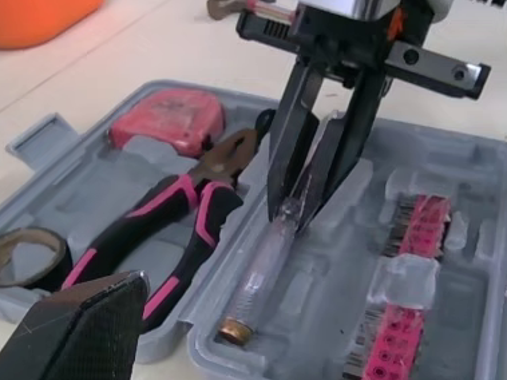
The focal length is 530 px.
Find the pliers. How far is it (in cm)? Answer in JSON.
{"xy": [208, 218], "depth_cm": 26.1}
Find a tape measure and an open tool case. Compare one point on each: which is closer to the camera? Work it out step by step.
Tape measure: pixel (167, 123), depth: about 32.2 cm
Open tool case: pixel (487, 216), depth: about 27.1 cm
Compare the depths: 27.1 < 32.2
Answer: open tool case
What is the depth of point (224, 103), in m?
0.348
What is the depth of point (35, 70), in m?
0.429
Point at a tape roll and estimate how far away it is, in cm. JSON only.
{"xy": [19, 257], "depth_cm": 25.6}
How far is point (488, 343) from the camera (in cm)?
20.8
